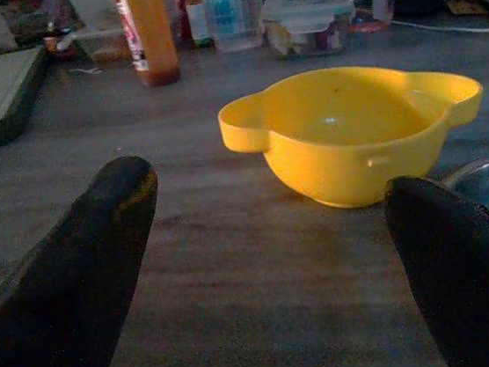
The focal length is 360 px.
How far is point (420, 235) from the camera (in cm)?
8.3
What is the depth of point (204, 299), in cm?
16.6
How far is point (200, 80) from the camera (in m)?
0.42
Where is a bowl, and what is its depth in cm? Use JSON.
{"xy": [336, 131], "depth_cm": 23.8}
